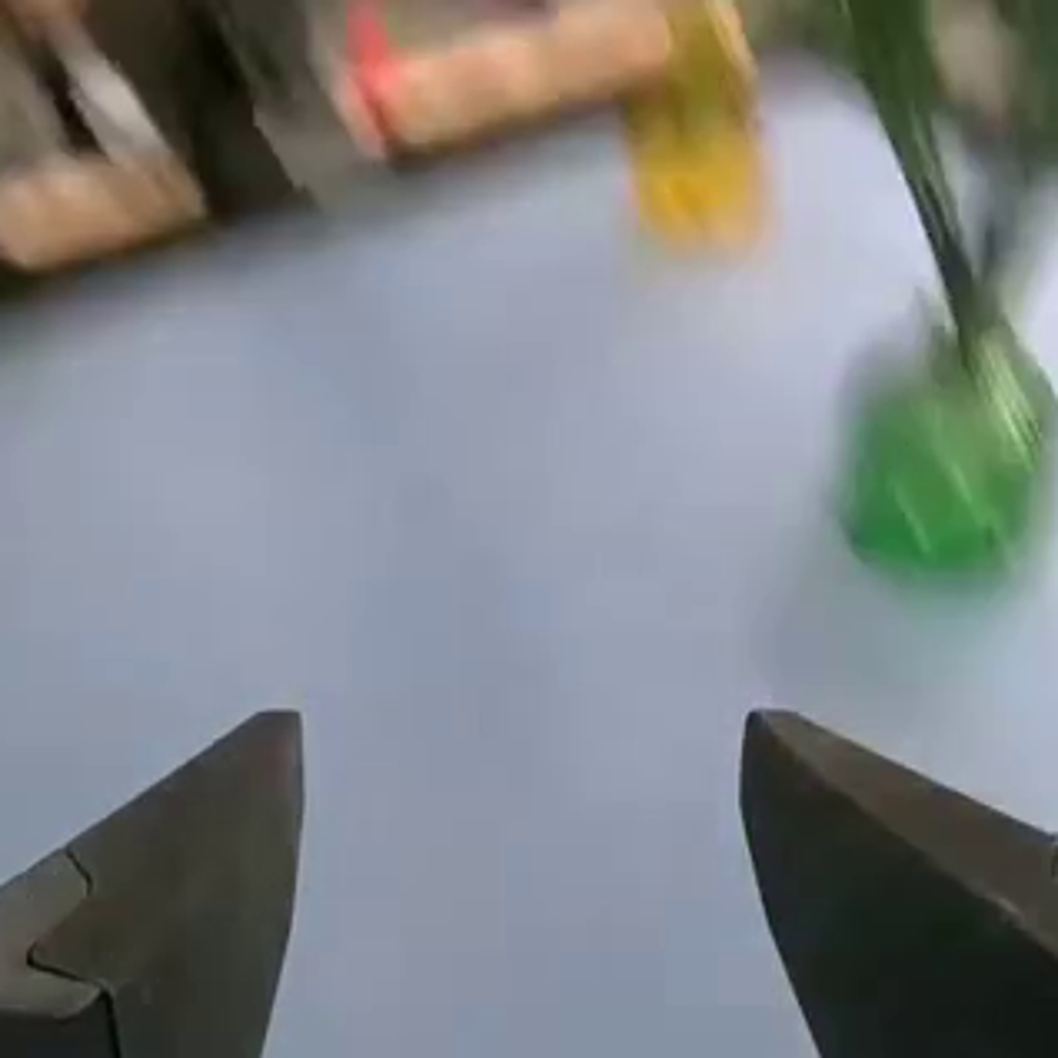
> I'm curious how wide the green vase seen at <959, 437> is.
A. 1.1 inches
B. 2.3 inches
B
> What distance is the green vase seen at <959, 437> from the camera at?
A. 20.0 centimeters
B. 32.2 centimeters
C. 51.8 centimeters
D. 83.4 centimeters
B
